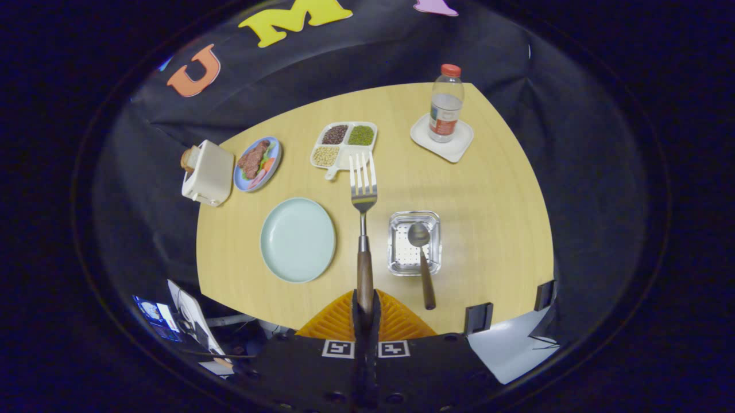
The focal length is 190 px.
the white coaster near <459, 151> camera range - 366 millimeters.
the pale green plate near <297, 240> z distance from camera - 382 millimeters.
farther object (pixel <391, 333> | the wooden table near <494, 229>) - The wooden table near <494, 229>.
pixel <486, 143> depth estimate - 368 millimeters.
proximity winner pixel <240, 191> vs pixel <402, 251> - Pixel <402, 251>.
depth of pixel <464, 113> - 401 millimeters.
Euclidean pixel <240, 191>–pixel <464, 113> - 732 millimeters.
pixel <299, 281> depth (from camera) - 334 millimeters.
